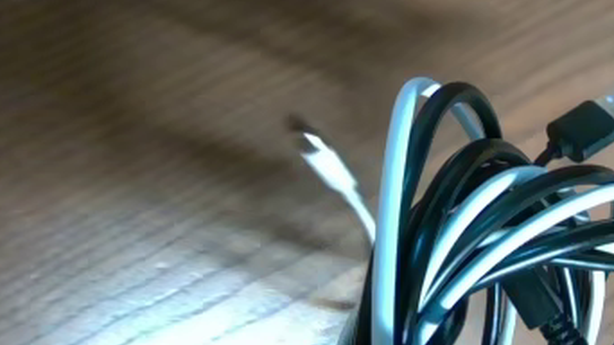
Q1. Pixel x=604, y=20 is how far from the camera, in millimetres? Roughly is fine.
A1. 237 mm or so.

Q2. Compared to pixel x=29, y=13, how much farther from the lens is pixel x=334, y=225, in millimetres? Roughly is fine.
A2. It's 30 mm deeper.

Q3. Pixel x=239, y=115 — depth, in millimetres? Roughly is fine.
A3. Its depth is about 194 mm.

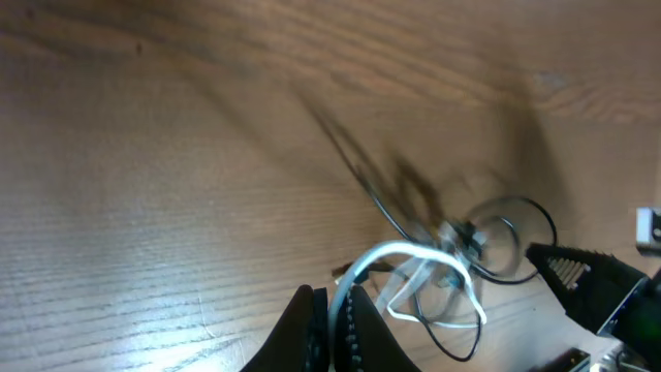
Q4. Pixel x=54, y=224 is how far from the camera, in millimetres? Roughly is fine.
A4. 176 mm or so.

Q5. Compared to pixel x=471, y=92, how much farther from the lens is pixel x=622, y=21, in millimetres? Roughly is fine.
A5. It's 202 mm deeper.

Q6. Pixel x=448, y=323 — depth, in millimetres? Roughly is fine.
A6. Its depth is about 369 mm.

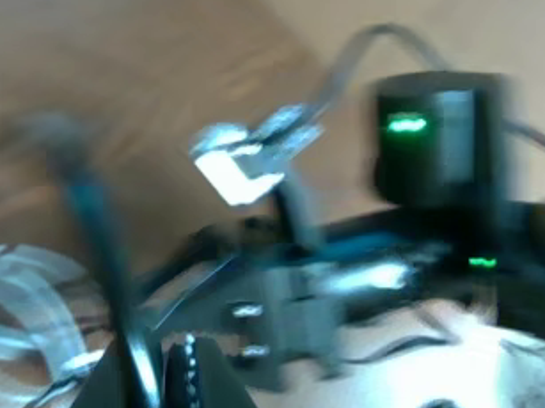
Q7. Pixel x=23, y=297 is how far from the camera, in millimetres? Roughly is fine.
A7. 401 mm or so.

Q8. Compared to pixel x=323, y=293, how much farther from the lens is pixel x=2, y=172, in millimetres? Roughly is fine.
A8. It's 145 mm deeper.

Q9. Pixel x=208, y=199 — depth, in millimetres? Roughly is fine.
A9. Its depth is about 586 mm.

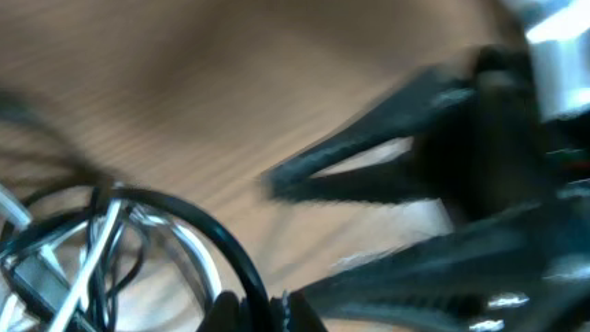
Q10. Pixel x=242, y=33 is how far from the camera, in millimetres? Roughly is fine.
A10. 297 mm or so.

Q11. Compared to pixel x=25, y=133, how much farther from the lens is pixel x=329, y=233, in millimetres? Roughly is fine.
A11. It's 134 mm deeper.

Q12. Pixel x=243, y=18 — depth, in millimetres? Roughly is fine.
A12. Its depth is about 298 mm.

